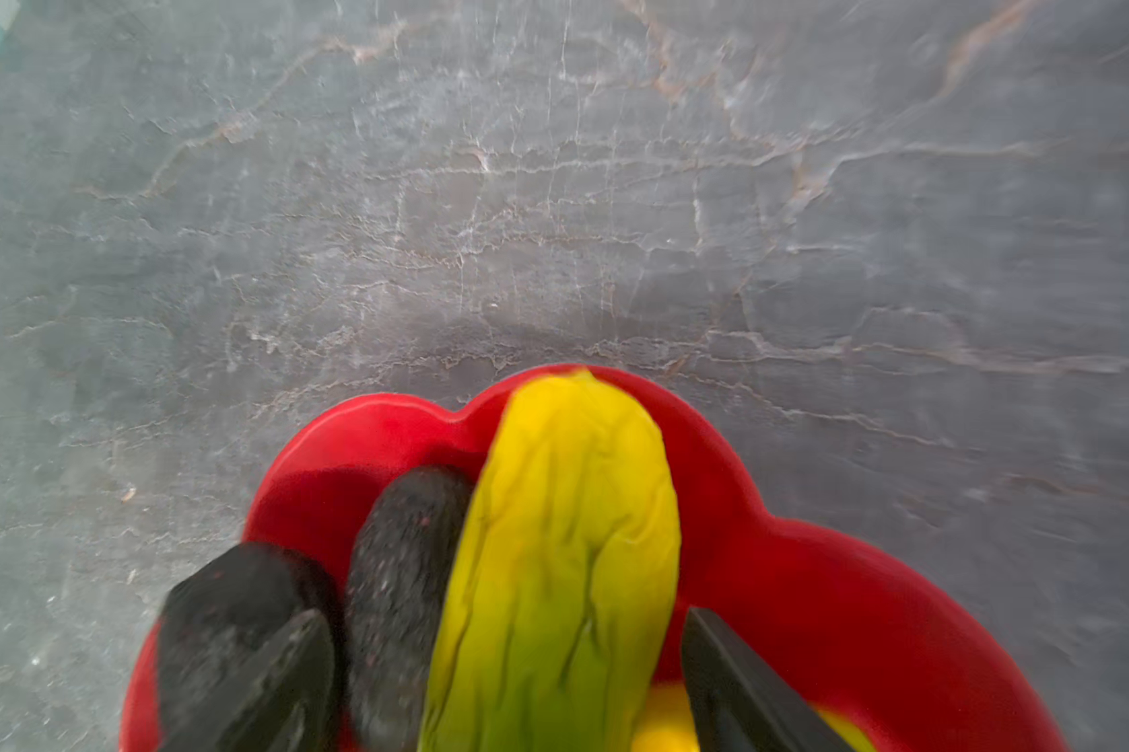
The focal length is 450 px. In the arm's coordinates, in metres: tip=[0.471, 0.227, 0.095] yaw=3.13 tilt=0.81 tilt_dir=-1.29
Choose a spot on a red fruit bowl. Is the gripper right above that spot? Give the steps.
Red fruit bowl: pixel (868, 640)
Going straight down, the gripper lands at: (503, 641)
Error right in the picture ≈ 0.077 m
Error up in the picture ≈ -0.001 m
Picture right, in the arm's axes = (cos(yaw), sin(yaw)) = (cos(3.13), sin(3.13)) = (-1.000, 0.012)
Picture up, in the arm's axes = (-sin(yaw), cos(yaw)) = (-0.012, -1.000)
Move = error right × picture right + error up × picture up = 0.077 × (-1.000, 0.012) + (-0.001) × (-0.012, -1.000) = (-0.077, 0.002) m
New position = tip + move = (0.471, 0.227) + (-0.077, 0.002) = (0.394, 0.229) m
Distance to move = √((-0.077)² + 0.002²) = 0.077 m
Lined up (within 0.02 m)? 0.077 ≥ 0.02, so no
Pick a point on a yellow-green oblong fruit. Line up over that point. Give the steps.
Yellow-green oblong fruit: pixel (559, 600)
Going straight down, the gripper lands at: (503, 641)
Error right in the picture ≈ 0.012 m
Error up in the picture ≈ 0.008 m
Picture right, in the arm's axes = (cos(yaw), sin(yaw)) = (cos(3.13), sin(3.13)) = (-1.000, 0.012)
Picture up, in the arm's axes = (-sin(yaw), cos(yaw)) = (-0.012, -1.000)
Move = error right × picture right + error up × picture up = 0.012 × (-1.000, 0.012) + 0.008 × (-0.012, -1.000) = (-0.012, -0.008) m
New position = tip + move = (0.471, 0.227) + (-0.012, -0.008) = (0.459, 0.219) m
Distance to move = √((-0.012)² + (-0.008)²) = 0.014 m
Lined up to begin with (within 0.02 m)? 0.014 < 0.02, so yes
